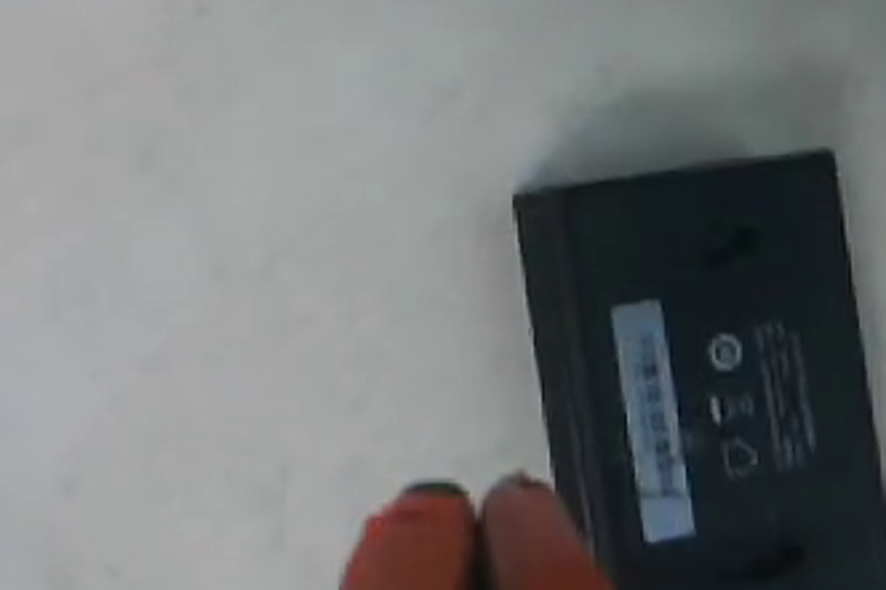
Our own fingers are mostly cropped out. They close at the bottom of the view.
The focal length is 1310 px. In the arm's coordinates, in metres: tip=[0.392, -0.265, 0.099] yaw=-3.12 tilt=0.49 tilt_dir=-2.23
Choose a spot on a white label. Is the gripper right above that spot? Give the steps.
White label: pixel (639, 324)
Going straight down, the gripper lands at: (271, 426)
Error right in the picture ≈ 0.056 m
Error up in the picture ≈ 0.018 m
Picture right, in the arm's axes = (cos(yaw), sin(yaw)) = (cos(-3.12), sin(-3.12)) = (-1.000, -0.022)
Picture up, in the arm's axes = (-sin(yaw), cos(yaw)) = (0.022, -1.000)
Move = error right × picture right + error up × picture up = 0.056 × (-1.000, -0.022) + 0.018 × (0.022, -1.000) = (-0.056, -0.019) m
Target = tip + move = (0.392, -0.265) + (-0.056, -0.019) = (0.336, -0.284) m
Distance to move = √((-0.056)² + (-0.019)²) = 0.059 m
Lined up (within 0.02 m)? 0.059 ≥ 0.02, so no
